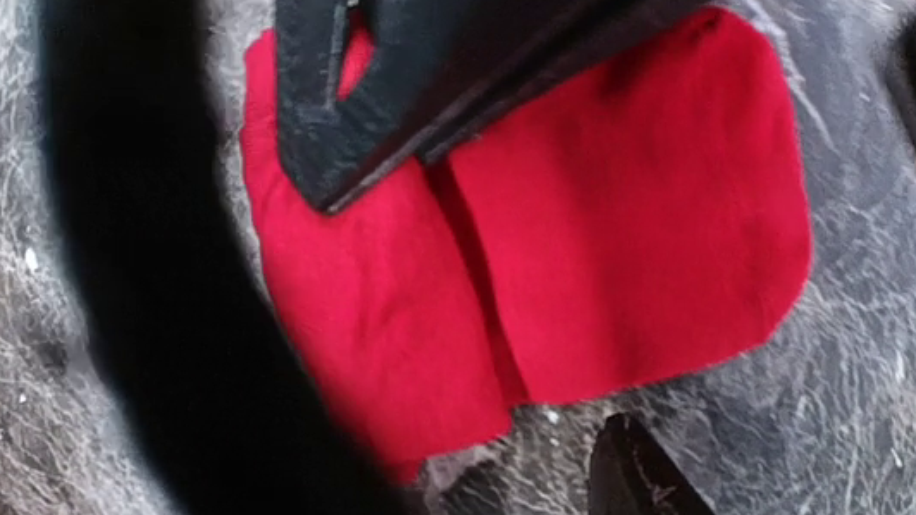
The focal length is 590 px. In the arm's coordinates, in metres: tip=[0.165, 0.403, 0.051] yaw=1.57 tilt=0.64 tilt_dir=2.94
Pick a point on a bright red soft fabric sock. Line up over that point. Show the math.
Bright red soft fabric sock: pixel (613, 243)
Going straight down, the gripper lands at: (442, 417)
Gap right in the picture ~ 0.037 m
Gap up in the picture ~ 0.030 m
Picture right, in the arm's axes = (cos(yaw), sin(yaw)) = (cos(1.57), sin(1.57)) = (0.001, 1.000)
Picture up, in the arm's axes = (-sin(yaw), cos(yaw)) = (-1.000, 0.001)
Move = gap right * picture right + gap up * picture up = 0.037 * (0.001, 1.000) + 0.030 * (-1.000, 0.001) = (-0.030, 0.037) m
Goal = tip + move = (0.165, 0.403) + (-0.030, 0.037) = (0.135, 0.440) m
Distance to move = sqrt((-0.030)**2 + 0.037**2) = 0.048 m
Lined up before the move (within 0.02 m)? 0.048 >= 0.02, so no
